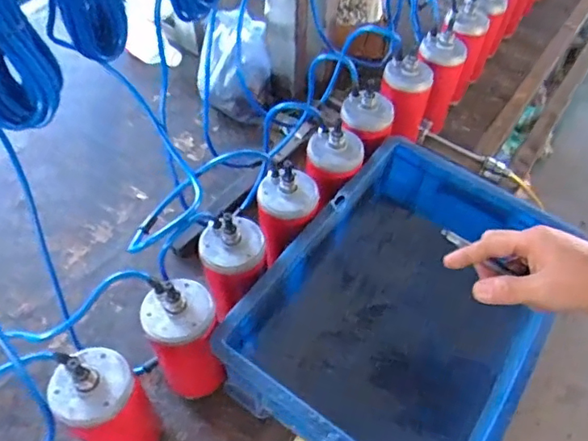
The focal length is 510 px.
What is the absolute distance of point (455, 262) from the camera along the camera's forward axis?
1.667 ft

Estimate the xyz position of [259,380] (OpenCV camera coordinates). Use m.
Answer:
(-0.035, 0.163, 0.524)

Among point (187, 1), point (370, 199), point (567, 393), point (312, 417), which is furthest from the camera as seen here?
point (567, 393)

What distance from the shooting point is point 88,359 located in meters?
0.50

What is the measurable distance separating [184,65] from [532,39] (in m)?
0.77

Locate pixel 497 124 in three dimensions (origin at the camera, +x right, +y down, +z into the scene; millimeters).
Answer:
(384, -181, 950)

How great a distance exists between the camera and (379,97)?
2.356 feet

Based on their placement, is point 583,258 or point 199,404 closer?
point 583,258

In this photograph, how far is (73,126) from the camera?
0.88m

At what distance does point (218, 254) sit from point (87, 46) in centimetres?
24.9

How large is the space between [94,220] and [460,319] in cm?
59.2

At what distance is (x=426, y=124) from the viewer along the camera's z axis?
87.0cm

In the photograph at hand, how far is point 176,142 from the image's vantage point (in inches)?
35.80

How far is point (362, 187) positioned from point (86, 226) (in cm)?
43.6

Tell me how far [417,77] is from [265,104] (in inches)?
11.29

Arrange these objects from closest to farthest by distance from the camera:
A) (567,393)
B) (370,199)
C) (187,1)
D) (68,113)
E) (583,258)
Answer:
(583,258)
(187,1)
(370,199)
(68,113)
(567,393)

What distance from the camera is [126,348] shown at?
0.68m

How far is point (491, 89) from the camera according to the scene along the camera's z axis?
1.01 meters

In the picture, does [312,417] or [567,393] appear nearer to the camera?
[312,417]

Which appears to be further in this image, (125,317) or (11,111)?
(125,317)

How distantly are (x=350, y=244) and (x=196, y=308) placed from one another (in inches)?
13.37

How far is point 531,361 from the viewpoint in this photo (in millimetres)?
525

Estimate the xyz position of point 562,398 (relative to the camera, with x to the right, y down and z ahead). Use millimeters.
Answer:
(751, 498, 1395)
